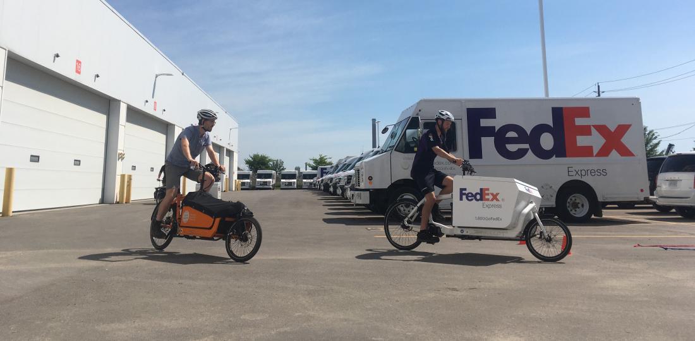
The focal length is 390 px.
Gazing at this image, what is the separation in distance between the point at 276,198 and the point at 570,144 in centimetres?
1586

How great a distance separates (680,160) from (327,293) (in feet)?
41.4

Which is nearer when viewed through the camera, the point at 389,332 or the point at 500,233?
the point at 389,332

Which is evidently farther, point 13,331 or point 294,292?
point 294,292

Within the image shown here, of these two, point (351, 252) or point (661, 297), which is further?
point (351, 252)

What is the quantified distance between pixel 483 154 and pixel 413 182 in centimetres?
201

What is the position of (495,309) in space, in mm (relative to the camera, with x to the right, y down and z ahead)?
(1192, 1121, 3158)

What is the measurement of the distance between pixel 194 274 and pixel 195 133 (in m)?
2.18

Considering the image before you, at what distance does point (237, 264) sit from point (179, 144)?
1.81 metres

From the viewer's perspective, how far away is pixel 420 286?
385 centimetres

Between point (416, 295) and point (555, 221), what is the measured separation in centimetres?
267

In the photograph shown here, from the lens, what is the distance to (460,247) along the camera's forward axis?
629 centimetres

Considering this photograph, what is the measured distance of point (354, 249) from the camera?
599 centimetres

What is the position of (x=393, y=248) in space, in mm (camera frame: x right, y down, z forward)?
(707, 1205, 6062)

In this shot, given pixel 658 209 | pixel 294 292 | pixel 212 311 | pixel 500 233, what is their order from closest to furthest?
pixel 212 311
pixel 294 292
pixel 500 233
pixel 658 209

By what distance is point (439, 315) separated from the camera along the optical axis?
301cm

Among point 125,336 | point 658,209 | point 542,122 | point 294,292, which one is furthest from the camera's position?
point 658,209

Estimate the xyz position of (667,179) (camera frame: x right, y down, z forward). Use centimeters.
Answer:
(932, 27, 1143)

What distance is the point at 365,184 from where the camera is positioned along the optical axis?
10227 millimetres

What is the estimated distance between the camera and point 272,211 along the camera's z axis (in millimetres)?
12992

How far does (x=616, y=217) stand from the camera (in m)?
11.9

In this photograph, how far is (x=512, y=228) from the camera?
5.25 meters

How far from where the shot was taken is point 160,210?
536cm
